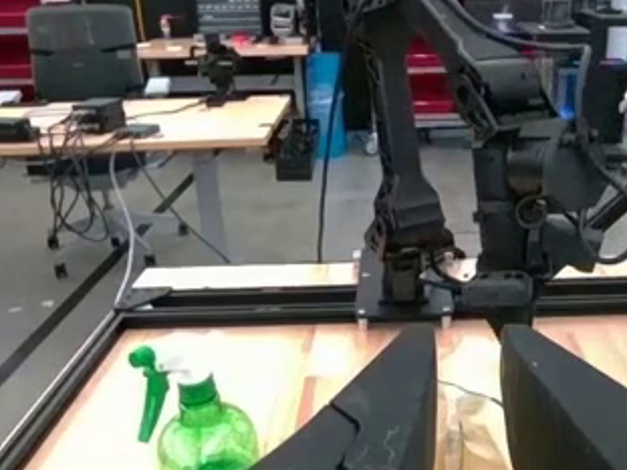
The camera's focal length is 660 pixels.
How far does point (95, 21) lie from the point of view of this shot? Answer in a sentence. I'd say 3.24 meters.
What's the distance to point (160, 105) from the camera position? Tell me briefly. Maybe 2.66 meters.
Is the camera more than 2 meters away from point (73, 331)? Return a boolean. true
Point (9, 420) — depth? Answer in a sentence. It's roughly 2.15 meters from the lens.
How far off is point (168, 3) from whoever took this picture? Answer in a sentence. That's 4.95 meters.
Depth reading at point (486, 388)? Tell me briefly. Looks like 0.69 meters.
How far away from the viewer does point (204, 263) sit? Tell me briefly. Roughly 2.99 meters.
